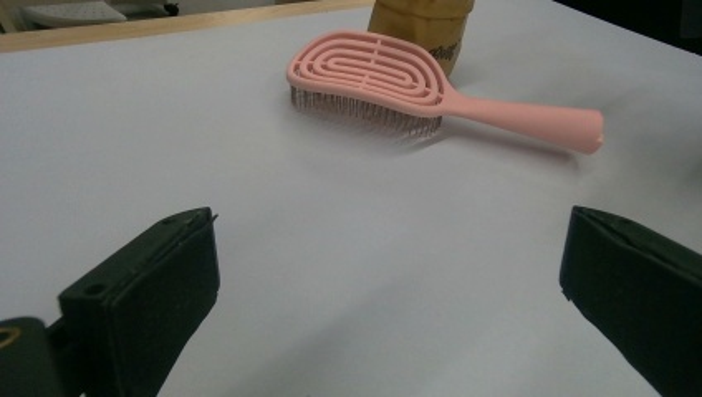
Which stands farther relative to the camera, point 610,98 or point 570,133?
point 610,98

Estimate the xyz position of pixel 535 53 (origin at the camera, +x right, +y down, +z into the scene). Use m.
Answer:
(0.209, -0.165, 0.405)

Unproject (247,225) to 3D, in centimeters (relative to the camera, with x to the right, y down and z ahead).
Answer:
(-5.3, 1.4, 18.4)

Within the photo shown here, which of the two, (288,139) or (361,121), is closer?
(288,139)

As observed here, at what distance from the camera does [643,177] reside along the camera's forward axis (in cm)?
25.5

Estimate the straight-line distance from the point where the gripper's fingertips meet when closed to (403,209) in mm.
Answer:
93

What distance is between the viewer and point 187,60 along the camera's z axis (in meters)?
0.299

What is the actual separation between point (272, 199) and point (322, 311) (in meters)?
0.072

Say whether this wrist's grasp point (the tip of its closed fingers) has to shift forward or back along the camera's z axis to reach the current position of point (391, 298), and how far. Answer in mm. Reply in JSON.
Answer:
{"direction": "forward", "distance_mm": 50}

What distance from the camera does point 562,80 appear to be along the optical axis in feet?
1.181

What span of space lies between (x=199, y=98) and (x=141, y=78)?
0.053 m

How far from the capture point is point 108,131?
0.223 m

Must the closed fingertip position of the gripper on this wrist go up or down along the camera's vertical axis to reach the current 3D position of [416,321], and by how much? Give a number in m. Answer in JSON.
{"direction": "down", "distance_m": 0.046}

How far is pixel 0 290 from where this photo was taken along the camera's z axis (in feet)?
0.476

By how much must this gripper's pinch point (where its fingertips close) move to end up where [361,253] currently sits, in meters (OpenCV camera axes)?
(-0.005, 0.020, 0.066)

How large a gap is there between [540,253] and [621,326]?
0.454 ft

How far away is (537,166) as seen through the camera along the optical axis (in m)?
0.250

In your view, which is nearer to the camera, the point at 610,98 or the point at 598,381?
the point at 598,381

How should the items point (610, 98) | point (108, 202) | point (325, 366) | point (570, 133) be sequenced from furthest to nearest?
point (610, 98), point (570, 133), point (108, 202), point (325, 366)

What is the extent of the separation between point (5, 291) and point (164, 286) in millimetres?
131

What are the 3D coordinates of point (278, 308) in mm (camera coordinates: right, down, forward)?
(-31, 47, 154)

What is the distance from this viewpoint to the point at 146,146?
0.713 ft

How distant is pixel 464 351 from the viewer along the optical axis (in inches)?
5.89

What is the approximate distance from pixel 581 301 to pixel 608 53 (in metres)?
0.485

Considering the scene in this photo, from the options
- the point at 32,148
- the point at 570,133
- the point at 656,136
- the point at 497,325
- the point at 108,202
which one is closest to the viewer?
the point at 497,325

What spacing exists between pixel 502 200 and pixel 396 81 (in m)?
0.106

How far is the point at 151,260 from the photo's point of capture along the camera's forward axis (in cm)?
6.7
